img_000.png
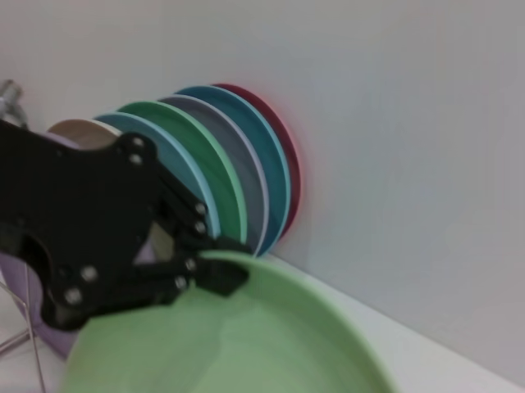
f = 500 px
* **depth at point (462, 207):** 17.3 inches.
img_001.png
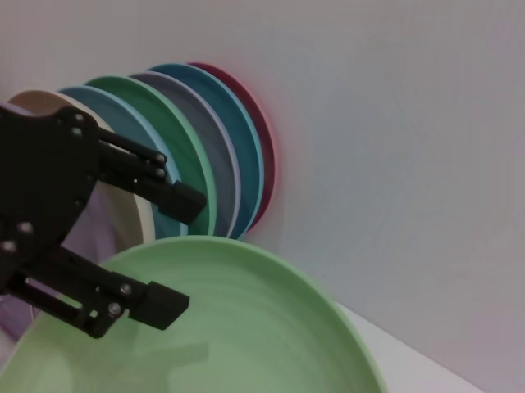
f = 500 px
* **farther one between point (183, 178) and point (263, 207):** Point (263, 207).
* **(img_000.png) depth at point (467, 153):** 16.5 inches.
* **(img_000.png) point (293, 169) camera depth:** 19.3 inches.
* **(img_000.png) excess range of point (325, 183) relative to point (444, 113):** 3.6 inches.
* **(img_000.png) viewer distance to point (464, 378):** 18.3 inches.
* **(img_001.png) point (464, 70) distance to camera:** 15.1 inches.
